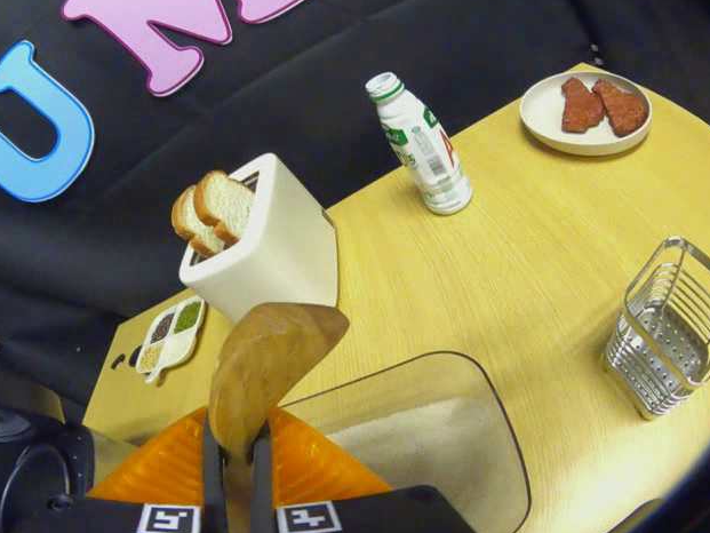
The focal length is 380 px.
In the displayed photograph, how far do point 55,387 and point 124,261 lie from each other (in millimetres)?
465

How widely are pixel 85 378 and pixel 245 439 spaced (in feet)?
2.98

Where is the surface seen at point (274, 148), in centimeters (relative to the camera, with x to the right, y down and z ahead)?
(-13.2, -23.7, 60.4)

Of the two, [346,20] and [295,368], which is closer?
[295,368]

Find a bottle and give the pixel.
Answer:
(422,149)

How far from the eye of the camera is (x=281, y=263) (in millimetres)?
356

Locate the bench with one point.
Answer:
(564, 246)

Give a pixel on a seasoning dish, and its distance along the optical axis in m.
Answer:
(169, 337), 0.540 m

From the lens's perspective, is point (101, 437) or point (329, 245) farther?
point (329, 245)

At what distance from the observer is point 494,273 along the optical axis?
375mm

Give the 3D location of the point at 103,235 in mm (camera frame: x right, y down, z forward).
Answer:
(-506, -70, 613)

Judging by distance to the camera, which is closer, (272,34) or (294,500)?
(294,500)

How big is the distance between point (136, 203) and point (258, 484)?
67.7 centimetres

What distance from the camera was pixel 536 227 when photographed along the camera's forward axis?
1.244 feet

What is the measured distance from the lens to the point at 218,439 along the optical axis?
0.334 feet

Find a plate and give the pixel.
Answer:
[543,114]

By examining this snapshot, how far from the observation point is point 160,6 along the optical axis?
0.38 m

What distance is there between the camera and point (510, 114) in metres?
0.53

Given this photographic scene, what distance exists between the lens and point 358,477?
0.09 meters

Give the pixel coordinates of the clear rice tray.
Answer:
(484, 419)

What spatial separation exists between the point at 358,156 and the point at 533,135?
1.067ft

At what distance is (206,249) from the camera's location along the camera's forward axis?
1.238 ft
